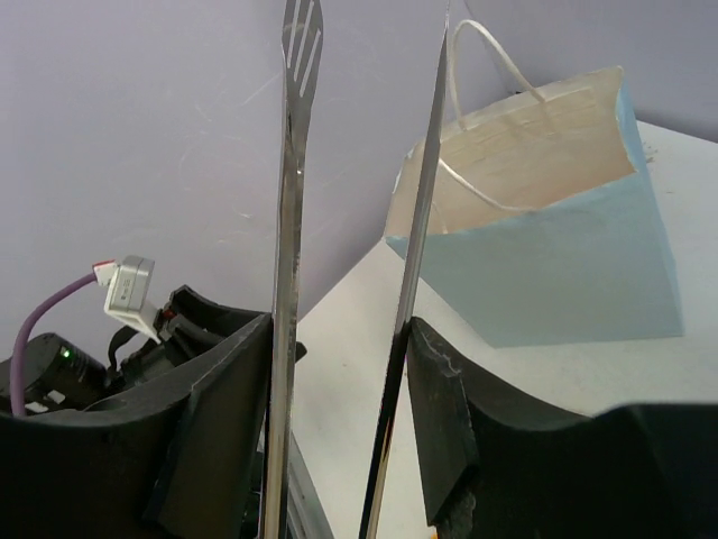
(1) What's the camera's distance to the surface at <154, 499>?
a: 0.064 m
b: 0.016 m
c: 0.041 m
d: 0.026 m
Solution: a
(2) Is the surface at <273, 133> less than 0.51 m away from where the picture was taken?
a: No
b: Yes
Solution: a
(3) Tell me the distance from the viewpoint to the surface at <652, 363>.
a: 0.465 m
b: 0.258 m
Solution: a
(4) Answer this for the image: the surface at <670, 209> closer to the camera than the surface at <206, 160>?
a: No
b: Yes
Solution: b
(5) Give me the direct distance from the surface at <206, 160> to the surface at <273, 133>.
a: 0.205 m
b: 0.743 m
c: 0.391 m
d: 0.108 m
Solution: d
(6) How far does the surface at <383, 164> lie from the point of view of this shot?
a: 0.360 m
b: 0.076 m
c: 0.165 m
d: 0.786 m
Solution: d
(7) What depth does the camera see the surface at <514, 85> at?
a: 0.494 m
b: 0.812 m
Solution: b
